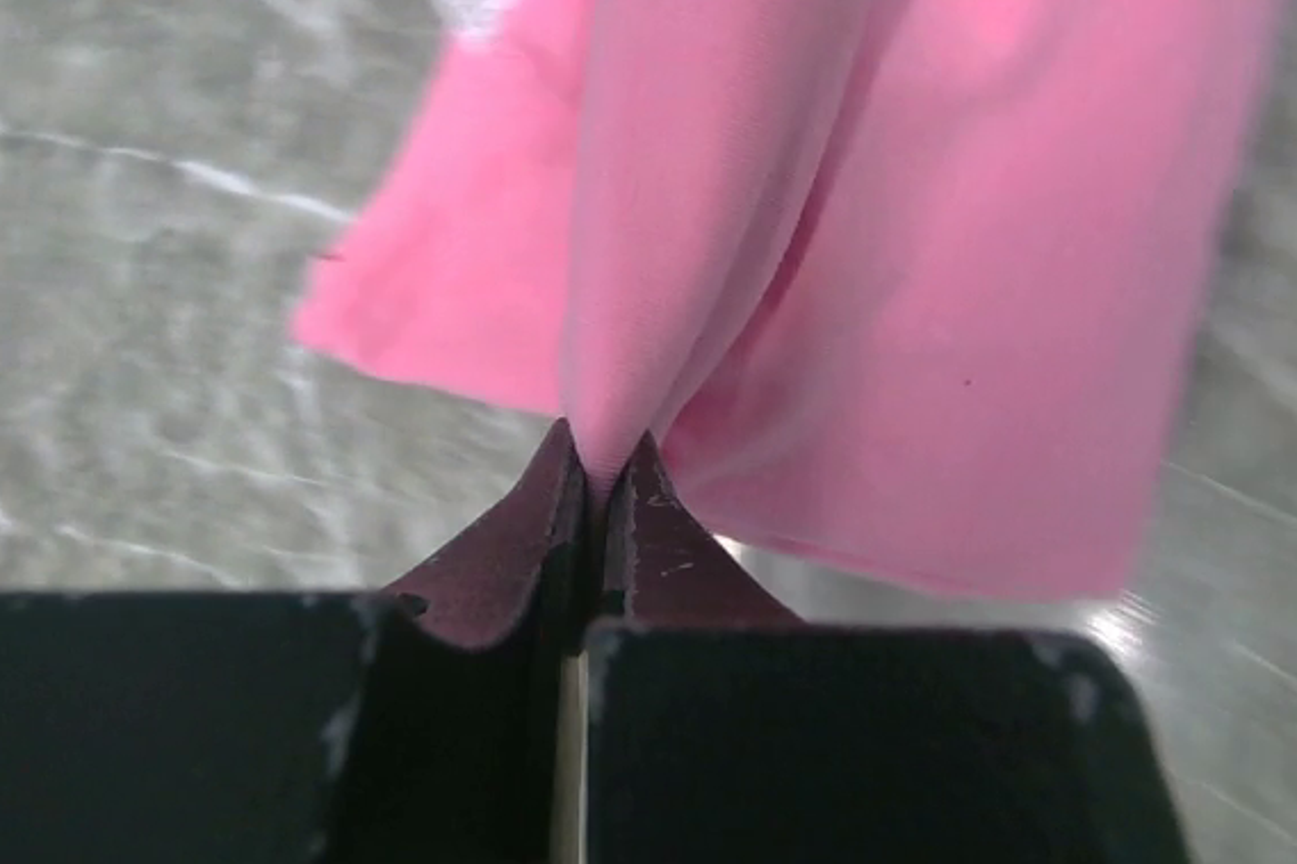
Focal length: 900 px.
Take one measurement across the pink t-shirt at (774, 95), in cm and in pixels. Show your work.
Physical span ≈ 22.0 cm
Edge pixels: (451, 10), (1220, 214)
Span in the image = √((1220 − 451)² + (214 − 10)²) = 796 px
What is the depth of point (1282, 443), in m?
0.212
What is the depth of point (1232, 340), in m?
0.216
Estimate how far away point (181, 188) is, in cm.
29.8
